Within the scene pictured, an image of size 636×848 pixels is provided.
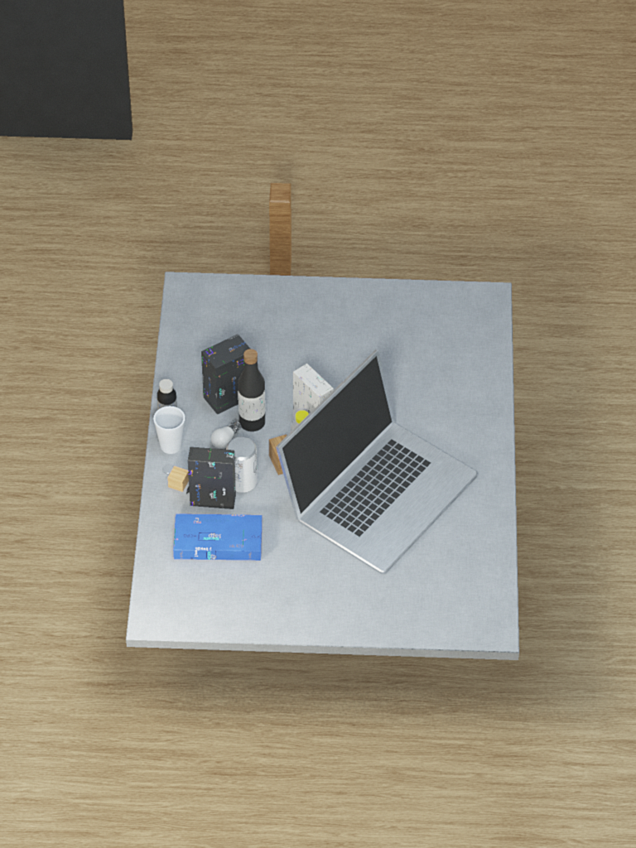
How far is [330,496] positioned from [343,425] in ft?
0.527

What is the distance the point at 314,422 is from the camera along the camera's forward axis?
16.955ft

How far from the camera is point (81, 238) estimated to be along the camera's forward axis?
6814 mm

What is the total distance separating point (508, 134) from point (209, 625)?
253.1 cm

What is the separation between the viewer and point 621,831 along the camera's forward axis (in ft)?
18.374

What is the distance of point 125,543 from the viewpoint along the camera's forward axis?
6.125 m

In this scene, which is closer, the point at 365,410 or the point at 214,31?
the point at 365,410

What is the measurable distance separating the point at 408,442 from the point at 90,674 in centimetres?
107.2

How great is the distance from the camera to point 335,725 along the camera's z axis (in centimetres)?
578.1

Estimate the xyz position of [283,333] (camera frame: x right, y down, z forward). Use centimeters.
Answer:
(-8.0, -21.2, 559.8)

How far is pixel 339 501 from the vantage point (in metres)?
5.267

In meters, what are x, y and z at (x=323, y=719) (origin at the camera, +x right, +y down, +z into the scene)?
(0.013, 0.713, 5.792)

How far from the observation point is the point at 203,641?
504.2 cm

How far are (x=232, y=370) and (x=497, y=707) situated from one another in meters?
1.121

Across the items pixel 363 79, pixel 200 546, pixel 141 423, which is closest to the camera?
pixel 200 546

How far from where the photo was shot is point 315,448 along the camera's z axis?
5.199 meters

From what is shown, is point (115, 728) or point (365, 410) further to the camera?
point (115, 728)

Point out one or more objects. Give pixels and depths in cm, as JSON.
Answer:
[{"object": "block", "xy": [178, 479], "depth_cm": 527.4}, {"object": "bottle", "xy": [251, 394], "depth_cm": 530.7}]
